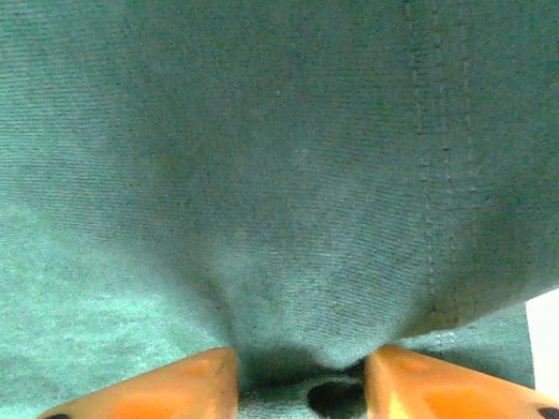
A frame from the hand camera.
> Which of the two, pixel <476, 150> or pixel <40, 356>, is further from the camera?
Pixel <40, 356>
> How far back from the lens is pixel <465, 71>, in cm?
About 6.0 cm
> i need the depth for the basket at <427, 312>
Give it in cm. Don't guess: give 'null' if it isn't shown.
null
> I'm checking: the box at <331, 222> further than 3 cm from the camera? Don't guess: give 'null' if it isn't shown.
null
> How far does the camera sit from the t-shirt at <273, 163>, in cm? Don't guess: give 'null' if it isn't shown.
About 7.2 cm
